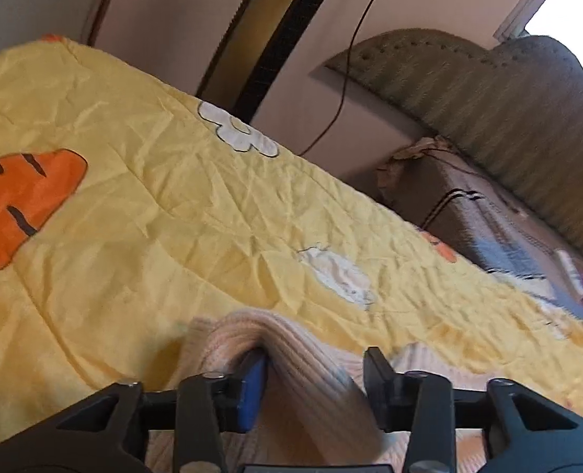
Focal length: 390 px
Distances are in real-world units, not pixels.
The estimated distance from the spot at pixel (461, 75) to the spot at pixel (305, 307) is 1075 mm.
Measured from the camera, the spot at pixel (336, 386) is 123 mm away.
The distance from the spot at pixel (503, 438) to the spot at pixel (336, 386) is 66 mm.
Along the camera's viewing axis, the spot at pixel (461, 75) is 1046 mm out.
The depth gap between the spot at pixel (503, 438) and the farther spot at pixel (457, 116) is 1059 mm.
Measured point to point, the spot at pixel (471, 211) and the spot at pixel (457, 116) are 441 mm apart.
